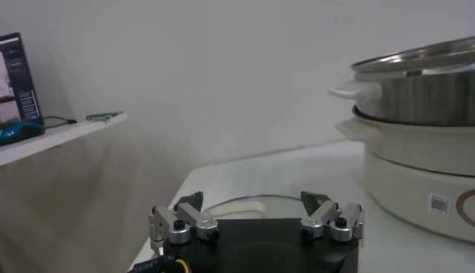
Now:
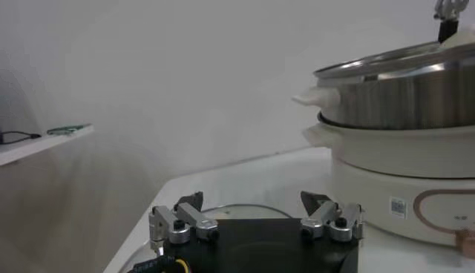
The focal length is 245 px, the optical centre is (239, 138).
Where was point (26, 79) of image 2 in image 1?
[64, 67]
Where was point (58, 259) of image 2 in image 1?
[88, 238]
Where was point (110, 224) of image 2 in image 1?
[137, 209]
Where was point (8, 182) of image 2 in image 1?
[46, 165]
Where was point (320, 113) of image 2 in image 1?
[356, 107]
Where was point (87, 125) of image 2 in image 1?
[121, 113]
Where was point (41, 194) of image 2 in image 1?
[74, 177]
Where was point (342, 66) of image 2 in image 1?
[381, 59]
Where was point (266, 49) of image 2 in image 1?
[296, 42]
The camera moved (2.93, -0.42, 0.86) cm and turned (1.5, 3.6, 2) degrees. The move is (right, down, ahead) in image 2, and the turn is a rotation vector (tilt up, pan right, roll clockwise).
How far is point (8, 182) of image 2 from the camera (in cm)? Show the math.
Match in image 1: (46, 165)
Lens distortion: small
Corrected for the turn = (46, 165) rotated by (-1.5, -3.6, -2) degrees = (20, 181)
Disparity in x = 20 − 8 = 12 px
Pixels from centre = 20 − 239 = -219 px
Depth = (focal length × move right − pixels from centre × move ahead) ÷ disparity = (245 × 2.93 − (-219) × 0.86) ÷ 12 = (717.85 − (-188.34)) ÷ 12 = 906.19 ÷ 12 = 75.5 cm
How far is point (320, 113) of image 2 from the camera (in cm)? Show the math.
Match in image 1: (356, 107)
Lens distortion: small
Corrected for the turn = (356, 107) rotated by (-1.5, -3.6, -2) degrees = (336, 111)
Disparity in x = 336 − 320 = 16 px
Pixels from centre = 336 − 239 = 97 px
Depth = (focal length × move right − pixels from centre × move ahead) ÷ disparity = (245 × 2.93 − 97 × 0.86) ÷ 16 = (717.85 − 83.42) ÷ 16 = 634.43 ÷ 16 = 39.7 cm
